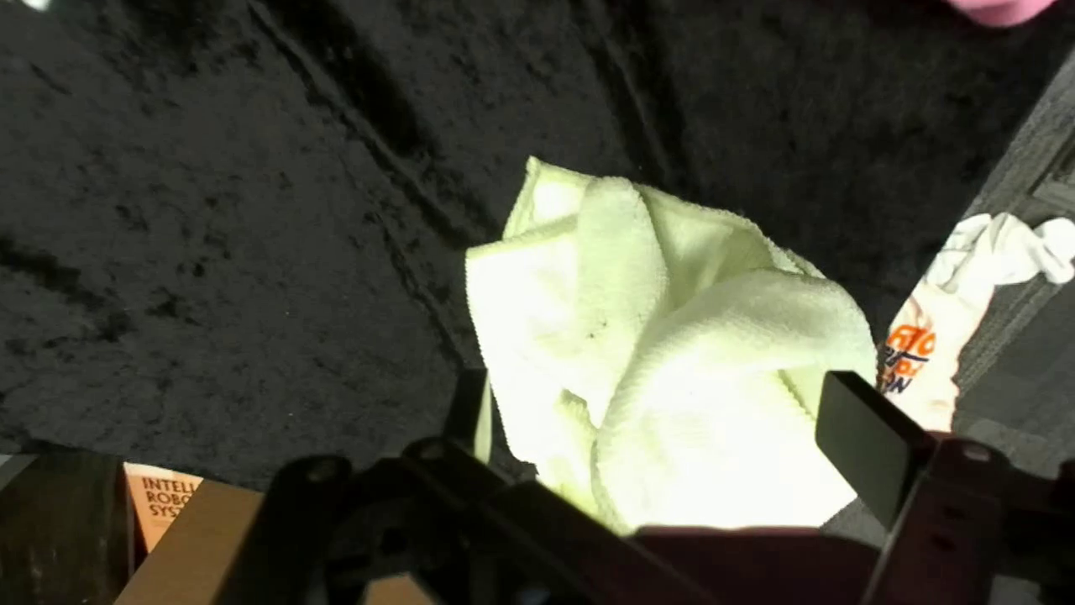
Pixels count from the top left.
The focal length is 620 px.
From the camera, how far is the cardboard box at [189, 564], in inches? 27.4
